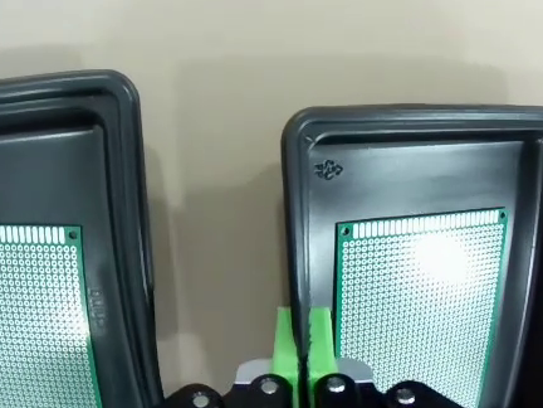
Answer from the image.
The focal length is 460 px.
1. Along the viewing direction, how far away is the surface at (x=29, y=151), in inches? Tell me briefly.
The distance between the lens and the surface at (x=29, y=151) is 5.4 inches.
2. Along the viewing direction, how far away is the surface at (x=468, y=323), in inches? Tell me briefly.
The distance between the lens and the surface at (x=468, y=323) is 7.0 inches.
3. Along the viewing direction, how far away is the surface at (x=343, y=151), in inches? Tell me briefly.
The distance between the lens and the surface at (x=343, y=151) is 6.0 inches.
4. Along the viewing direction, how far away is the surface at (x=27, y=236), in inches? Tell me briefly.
The distance between the lens and the surface at (x=27, y=236) is 5.6 inches.
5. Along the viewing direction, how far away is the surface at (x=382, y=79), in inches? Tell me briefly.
The distance between the lens and the surface at (x=382, y=79) is 6.4 inches.
